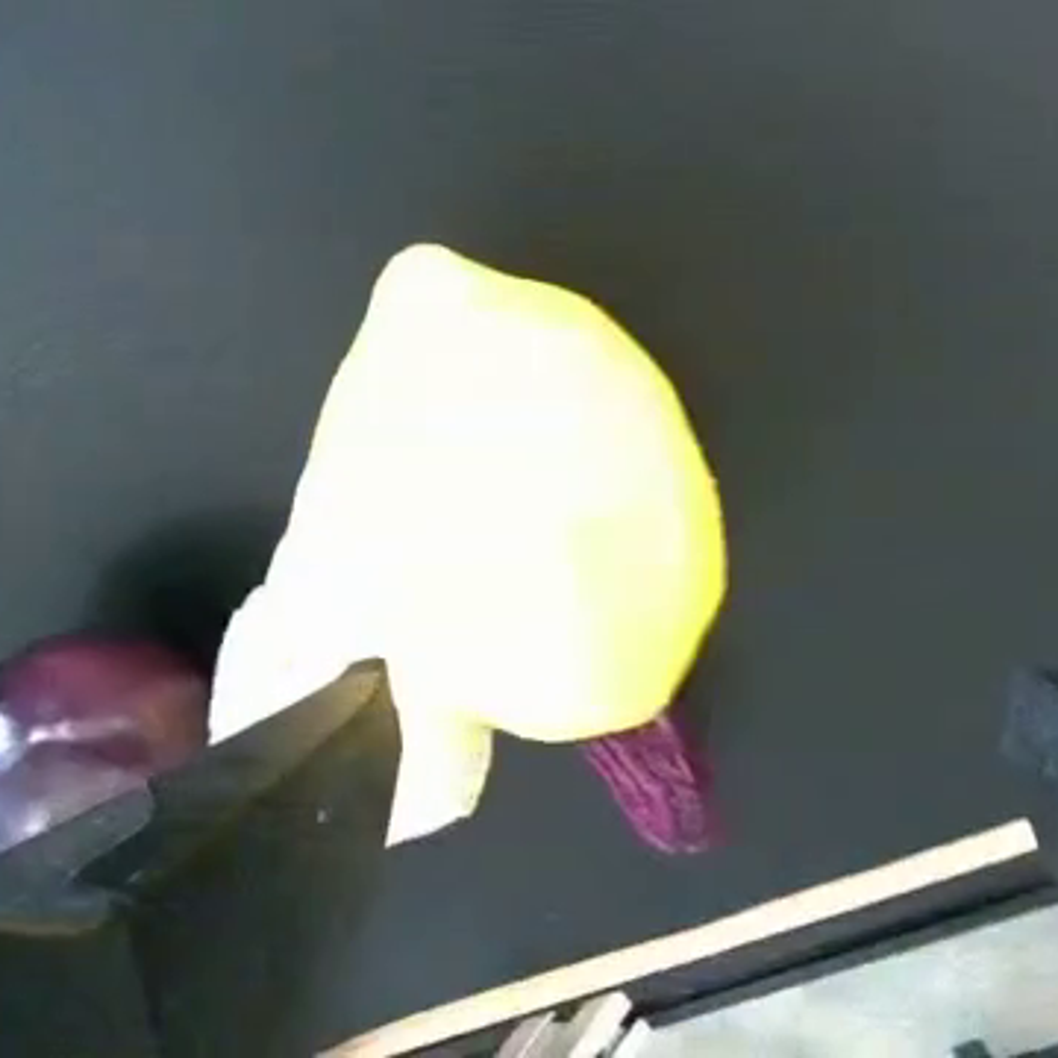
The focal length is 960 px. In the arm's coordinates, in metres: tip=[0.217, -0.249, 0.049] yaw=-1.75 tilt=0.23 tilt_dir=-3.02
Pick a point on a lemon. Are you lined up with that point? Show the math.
Lemon: pixel (512, 545)
Going straight down, the gripper lands at: (656, 449)
Error right in the picture: about -0.022 m
Error up in the picture: about 0.011 m, ignoring height (the point only appears below the landing spot because of the viewpoint)
Picture right, in the arm's axes = (cos(yaw), sin(yaw)) = (cos(-1.75), sin(-1.75)) = (-0.178, -0.984)
Picture up, in the arm's axes = (-sin(yaw), cos(yaw)) = (0.984, -0.178)
Move = error right * picture right + error up * picture up = -0.022 * (-0.178, -0.984) + 0.011 * (0.984, -0.178) = (0.015, 0.020) m
Target = tip + move = (0.217, -0.249) + (0.015, 0.020) = (0.232, -0.229) m
Length of the move = sqrt(0.015^2 + 0.020^2) = 0.025 m
Lined up (within 0.02 m)? 0.025 >= 0.02, so no
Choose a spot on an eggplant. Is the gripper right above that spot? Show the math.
Eggplant: pixel (72, 733)
Going straight down, the gripper lands at: (656, 449)
Error right in the picture: about -0.093 m
Error up in the picture: about -0.027 m
Picture right, in the arm's axes = (cos(yaw), sin(yaw)) = (cos(-1.75), sin(-1.75)) = (-0.178, -0.984)
Picture up, in the arm's axes = (-sin(yaw), cos(yaw)) = (0.984, -0.178)
Move = error right * picture right + error up * picture up = -0.093 * (-0.178, -0.984) + (-0.027) * (0.984, -0.178) = (-0.010, 0.096) m
Target = tip + move = (0.217, -0.249) + (-0.010, 0.096) = (0.207, -0.153) m
Length of the move = sqrt((-0.010)^2 + 0.096^2) = 0.097 m
Lined up (within 0.02 m)? 0.097 >= 0.02, so no
